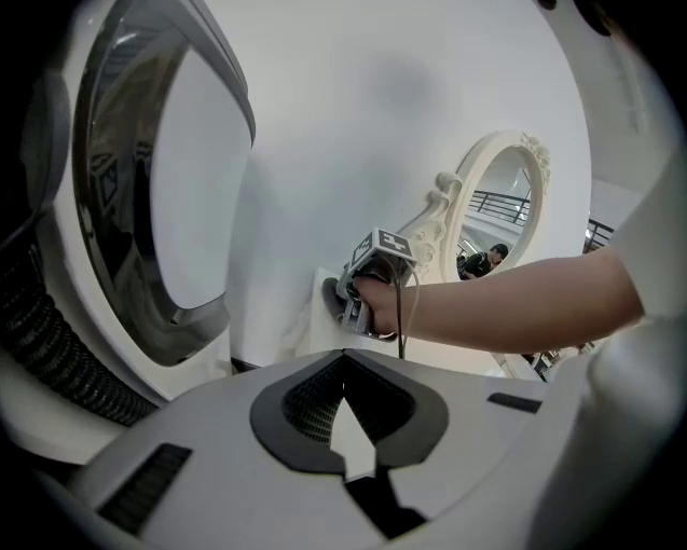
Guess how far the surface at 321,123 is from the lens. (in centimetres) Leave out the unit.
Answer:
29.3
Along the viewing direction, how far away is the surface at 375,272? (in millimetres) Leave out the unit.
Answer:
254
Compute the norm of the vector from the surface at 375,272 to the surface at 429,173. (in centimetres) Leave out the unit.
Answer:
35.3
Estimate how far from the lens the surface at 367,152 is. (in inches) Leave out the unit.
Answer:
13.3
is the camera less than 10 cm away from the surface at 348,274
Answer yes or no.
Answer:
no
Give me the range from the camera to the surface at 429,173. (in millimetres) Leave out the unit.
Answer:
372
